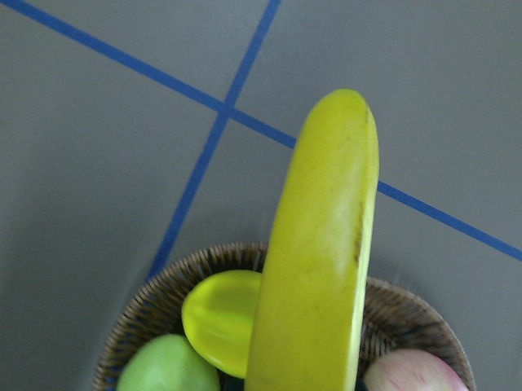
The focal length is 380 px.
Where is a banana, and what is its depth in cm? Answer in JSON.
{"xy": [305, 341], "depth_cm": 12.8}
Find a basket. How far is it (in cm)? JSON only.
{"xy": [400, 319], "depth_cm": 32.5}
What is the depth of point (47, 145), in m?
0.31
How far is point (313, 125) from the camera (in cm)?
17.0
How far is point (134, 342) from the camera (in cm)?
28.3
